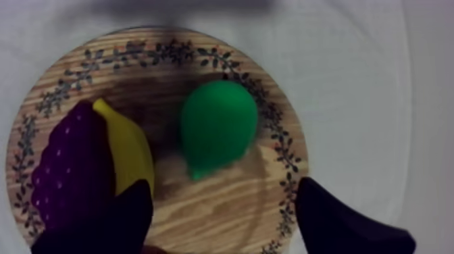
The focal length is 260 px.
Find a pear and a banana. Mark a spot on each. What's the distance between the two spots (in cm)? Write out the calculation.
Pear: at (217, 128), depth ≈ 17.9 cm
Banana: at (125, 148), depth ≈ 19.0 cm
Difference across the image ≈ 7.5 cm
Depth difference = 19.0 - 17.9 = 1.1 cm
Distance = √(difference across the image² + depth difference²) = √(7.5² + 1.1²) = 7.6 cm
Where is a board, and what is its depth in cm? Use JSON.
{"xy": [155, 50], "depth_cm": 20.1}
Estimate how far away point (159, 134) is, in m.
0.220
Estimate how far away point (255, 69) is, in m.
0.229
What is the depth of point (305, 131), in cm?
26.8
